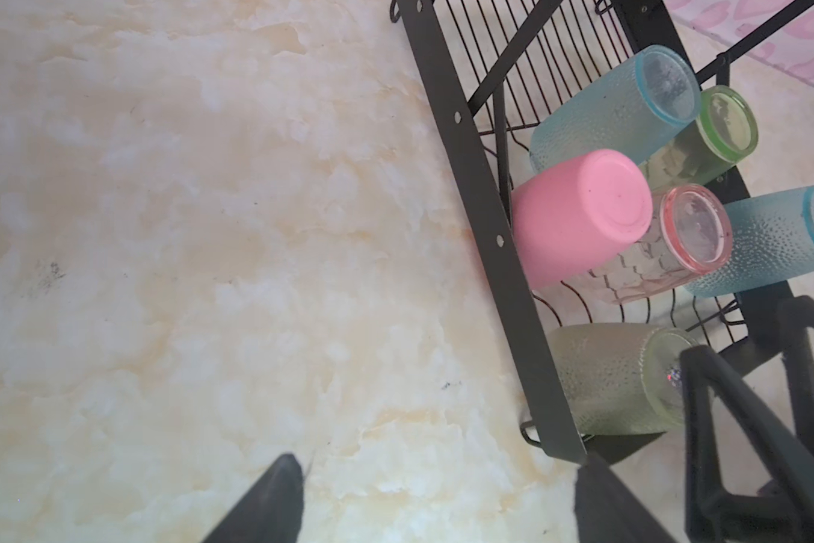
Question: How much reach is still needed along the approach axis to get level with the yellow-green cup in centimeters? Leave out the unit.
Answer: 12.3

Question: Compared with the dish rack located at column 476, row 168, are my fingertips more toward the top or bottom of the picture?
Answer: bottom

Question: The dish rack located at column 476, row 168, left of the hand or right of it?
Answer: right

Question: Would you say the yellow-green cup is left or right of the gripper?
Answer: right

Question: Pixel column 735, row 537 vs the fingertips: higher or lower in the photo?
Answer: lower

